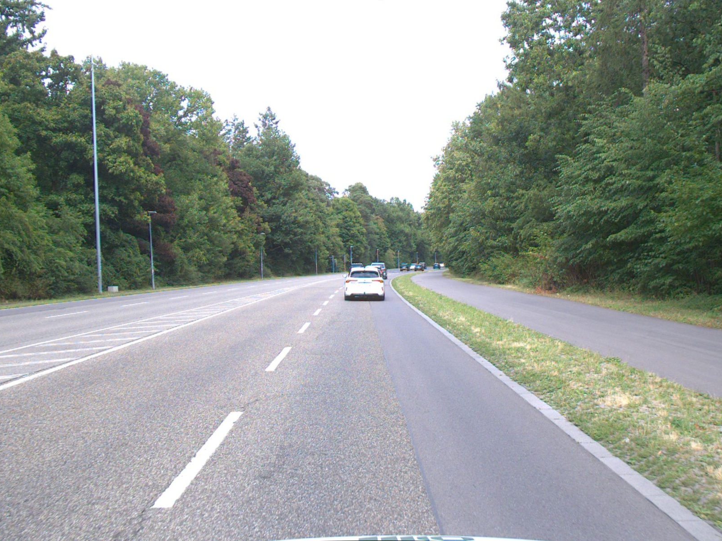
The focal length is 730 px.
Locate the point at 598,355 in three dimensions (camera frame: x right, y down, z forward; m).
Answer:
(3.84, 1.31, 11.69)

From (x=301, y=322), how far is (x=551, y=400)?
38.1 feet

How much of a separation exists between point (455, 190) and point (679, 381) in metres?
71.0

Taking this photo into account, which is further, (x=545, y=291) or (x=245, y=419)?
(x=545, y=291)

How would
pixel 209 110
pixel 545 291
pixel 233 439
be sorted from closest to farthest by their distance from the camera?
pixel 233 439 < pixel 545 291 < pixel 209 110

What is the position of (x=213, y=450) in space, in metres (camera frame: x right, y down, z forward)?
(-1.22, 1.42, 6.07)

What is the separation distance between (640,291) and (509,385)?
18656 mm

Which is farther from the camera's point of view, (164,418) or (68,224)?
(68,224)

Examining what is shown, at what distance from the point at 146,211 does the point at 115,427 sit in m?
55.2

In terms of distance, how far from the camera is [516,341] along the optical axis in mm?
13830

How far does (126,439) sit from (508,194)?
40.1m

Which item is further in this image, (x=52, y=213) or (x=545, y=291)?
(x=52, y=213)

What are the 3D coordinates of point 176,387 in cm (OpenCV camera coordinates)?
(-231, 139, 917)

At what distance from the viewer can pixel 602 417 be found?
727 centimetres

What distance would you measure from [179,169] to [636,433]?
7693cm

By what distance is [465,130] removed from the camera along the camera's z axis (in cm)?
7887

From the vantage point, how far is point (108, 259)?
49965 mm

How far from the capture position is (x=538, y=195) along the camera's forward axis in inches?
1629

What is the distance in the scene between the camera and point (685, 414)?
23.4ft

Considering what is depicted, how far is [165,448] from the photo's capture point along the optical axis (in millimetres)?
6203

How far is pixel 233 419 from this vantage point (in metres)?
7.23

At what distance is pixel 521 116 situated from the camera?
47.8m

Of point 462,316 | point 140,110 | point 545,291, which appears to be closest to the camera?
point 462,316
